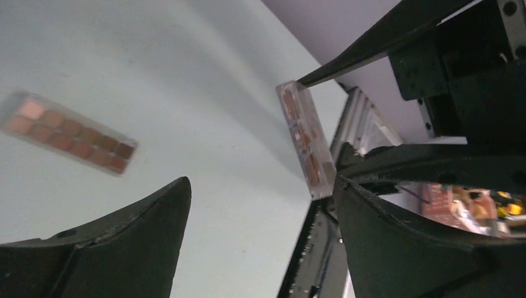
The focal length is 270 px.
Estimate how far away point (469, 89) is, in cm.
14.5
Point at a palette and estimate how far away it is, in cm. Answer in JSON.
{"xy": [37, 120], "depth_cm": 30.6}
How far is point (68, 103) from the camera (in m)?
0.33
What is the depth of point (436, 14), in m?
0.13
